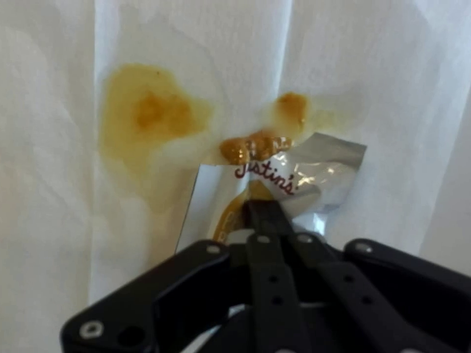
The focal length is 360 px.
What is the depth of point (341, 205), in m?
0.177
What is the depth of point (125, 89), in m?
0.164
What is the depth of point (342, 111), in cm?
16.3
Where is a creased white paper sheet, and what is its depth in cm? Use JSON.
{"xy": [53, 233], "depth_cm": 18.8}
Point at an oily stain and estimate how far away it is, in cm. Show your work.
Pixel: (153, 115)
Edges: (112, 159), (175, 80)
Apparent size = sqrt((175 - 112)**2 + (159 - 80)**2) = 101 px
True size ~ 4.8 cm
Distance from the camera = focal length * true size / apparent size = 360 * 4.8 / 101 = 17.1 cm
